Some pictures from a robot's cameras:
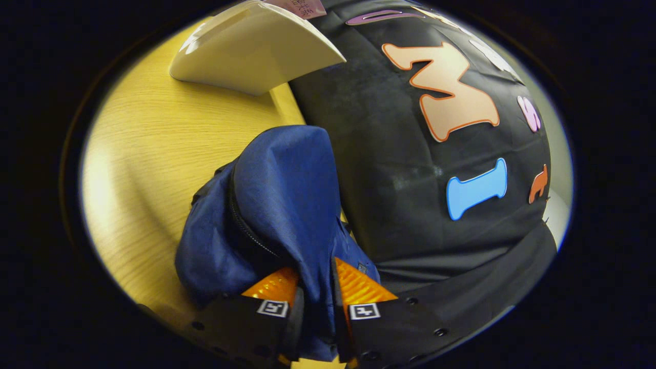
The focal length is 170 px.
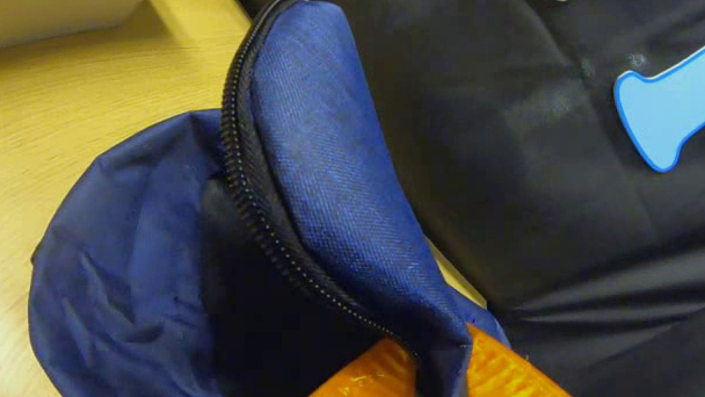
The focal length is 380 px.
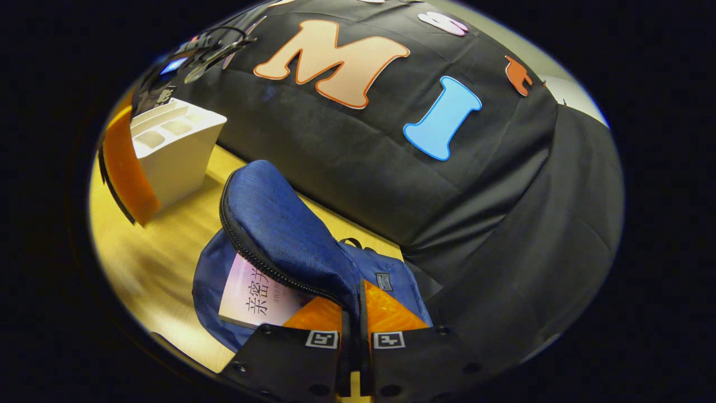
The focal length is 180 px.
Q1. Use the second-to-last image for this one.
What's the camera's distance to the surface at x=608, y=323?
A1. 50.3 cm

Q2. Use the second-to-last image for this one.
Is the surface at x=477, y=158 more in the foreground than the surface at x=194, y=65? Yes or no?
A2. No

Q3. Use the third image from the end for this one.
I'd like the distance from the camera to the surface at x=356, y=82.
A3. 38.1 cm

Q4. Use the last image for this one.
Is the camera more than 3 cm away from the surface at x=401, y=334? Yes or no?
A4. Yes

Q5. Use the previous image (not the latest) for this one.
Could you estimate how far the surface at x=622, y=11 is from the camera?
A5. 29.2 cm

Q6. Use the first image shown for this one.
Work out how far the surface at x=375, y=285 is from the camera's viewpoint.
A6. 8.7 cm

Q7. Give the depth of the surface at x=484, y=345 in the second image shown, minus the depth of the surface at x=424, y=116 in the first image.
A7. -24.8 cm

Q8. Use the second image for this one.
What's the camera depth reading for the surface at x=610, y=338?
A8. 52.2 cm

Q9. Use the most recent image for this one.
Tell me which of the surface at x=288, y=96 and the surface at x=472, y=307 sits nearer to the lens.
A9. The surface at x=288, y=96

